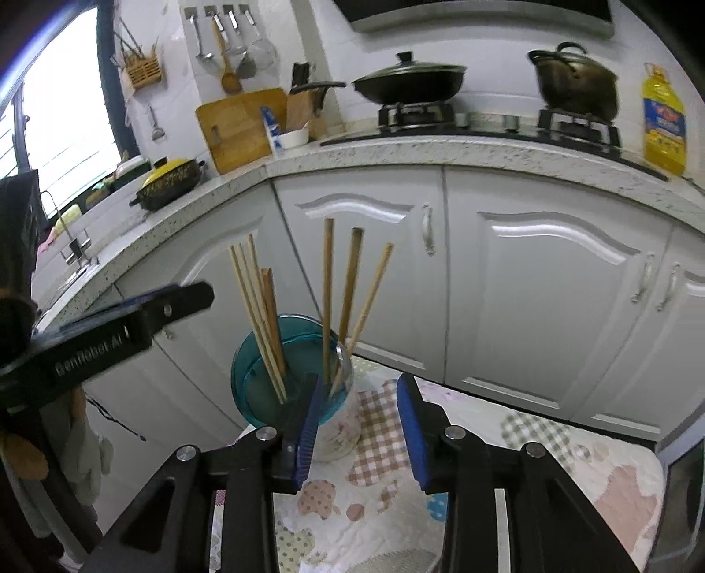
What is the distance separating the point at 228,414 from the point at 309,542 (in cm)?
59.2

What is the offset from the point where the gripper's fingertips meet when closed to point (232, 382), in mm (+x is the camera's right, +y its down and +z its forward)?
(-122, 32, 113)

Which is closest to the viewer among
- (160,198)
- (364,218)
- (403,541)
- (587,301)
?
(403,541)

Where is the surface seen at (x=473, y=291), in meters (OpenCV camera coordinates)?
(0.250, -0.046, 0.537)

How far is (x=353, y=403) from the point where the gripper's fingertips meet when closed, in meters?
0.13

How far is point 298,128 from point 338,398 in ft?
3.17

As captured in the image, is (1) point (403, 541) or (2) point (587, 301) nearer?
(1) point (403, 541)

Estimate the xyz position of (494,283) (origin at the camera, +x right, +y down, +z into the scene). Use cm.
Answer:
(28.0, -6.0, 49.4)

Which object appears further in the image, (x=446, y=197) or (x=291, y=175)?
(x=291, y=175)

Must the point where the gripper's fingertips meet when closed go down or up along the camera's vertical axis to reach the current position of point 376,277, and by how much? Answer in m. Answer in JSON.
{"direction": "up", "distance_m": 0.064}

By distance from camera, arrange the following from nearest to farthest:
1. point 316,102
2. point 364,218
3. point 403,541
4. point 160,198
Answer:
point 403,541 < point 364,218 < point 160,198 < point 316,102

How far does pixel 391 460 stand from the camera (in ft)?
0.90

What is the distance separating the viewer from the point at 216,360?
0.64 m

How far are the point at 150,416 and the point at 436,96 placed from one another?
1058 millimetres

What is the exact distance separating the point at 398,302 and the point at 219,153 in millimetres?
760

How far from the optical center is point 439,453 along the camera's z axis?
75 millimetres

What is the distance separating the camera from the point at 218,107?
0.63m

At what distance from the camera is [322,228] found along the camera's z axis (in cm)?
66.3

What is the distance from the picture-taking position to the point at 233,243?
60.2 cm

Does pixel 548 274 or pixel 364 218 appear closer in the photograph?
pixel 548 274

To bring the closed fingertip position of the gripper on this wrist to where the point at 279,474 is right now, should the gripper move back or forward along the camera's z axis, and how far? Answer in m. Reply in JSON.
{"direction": "back", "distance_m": 0.062}

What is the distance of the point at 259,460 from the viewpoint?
6.8 centimetres

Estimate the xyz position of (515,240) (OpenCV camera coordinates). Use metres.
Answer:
(0.285, -0.128, 0.410)

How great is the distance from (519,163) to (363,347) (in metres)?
0.75

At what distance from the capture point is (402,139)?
41.7 cm

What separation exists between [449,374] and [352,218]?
53.0cm

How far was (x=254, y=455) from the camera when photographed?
0.07 m
